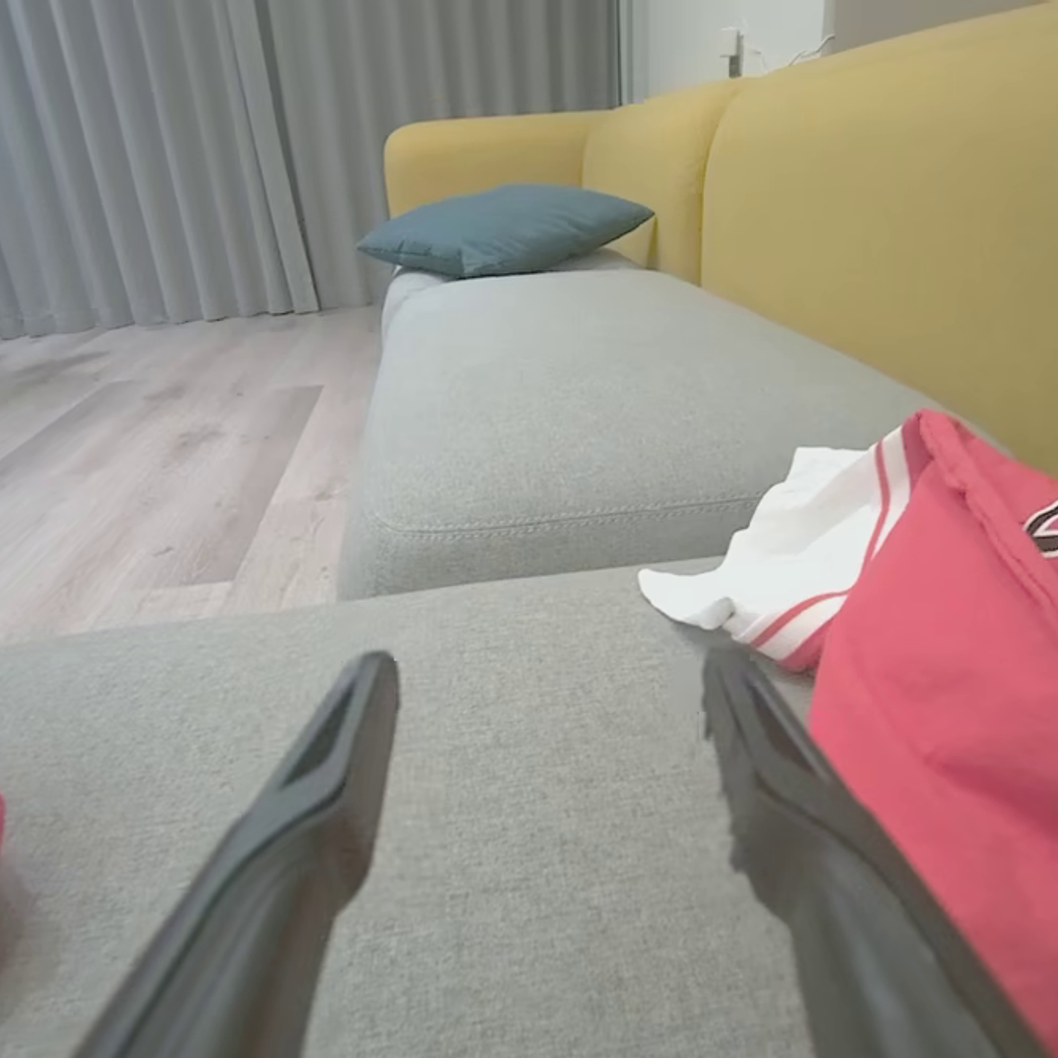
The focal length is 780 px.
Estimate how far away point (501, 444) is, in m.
0.628
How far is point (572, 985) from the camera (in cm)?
19.5
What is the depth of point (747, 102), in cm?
126.5
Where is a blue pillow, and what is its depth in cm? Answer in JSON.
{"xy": [515, 227], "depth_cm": 153.6}
